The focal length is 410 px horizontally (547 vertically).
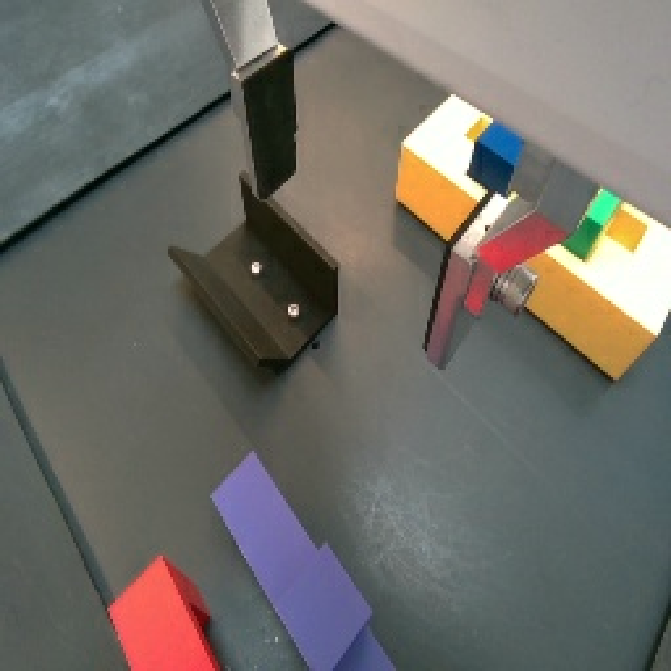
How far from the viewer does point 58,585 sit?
0.25 m

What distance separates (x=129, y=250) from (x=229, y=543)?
23.9 centimetres

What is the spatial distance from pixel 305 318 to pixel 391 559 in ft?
0.52

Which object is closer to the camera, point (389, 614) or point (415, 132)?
point (389, 614)

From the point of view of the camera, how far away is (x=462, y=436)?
12.29 inches

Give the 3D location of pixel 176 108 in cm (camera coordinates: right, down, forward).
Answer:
(-17.4, -19.6, 46.8)

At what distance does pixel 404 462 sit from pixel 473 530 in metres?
0.06

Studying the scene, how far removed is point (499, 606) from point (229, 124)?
445 mm

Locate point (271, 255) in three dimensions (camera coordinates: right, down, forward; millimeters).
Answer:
(-53, -56, 381)

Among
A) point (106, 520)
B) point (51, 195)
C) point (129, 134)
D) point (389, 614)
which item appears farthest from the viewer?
point (129, 134)

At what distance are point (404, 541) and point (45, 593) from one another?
8.87 inches

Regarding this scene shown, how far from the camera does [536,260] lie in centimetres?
32.8

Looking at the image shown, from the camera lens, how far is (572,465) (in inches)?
11.86

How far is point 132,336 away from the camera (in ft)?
1.15

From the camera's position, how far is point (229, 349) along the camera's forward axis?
346 mm

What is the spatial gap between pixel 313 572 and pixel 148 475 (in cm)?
17.6

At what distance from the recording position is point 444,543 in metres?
0.28

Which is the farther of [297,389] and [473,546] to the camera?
[297,389]

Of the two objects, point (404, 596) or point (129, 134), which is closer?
point (404, 596)

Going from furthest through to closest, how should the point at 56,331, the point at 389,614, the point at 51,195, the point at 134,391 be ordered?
the point at 51,195 > the point at 56,331 > the point at 134,391 > the point at 389,614

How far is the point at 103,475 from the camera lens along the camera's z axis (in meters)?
0.30

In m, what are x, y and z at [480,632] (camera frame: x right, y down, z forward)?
(0.097, 0.141, 0.256)

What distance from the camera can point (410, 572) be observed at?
0.27 metres
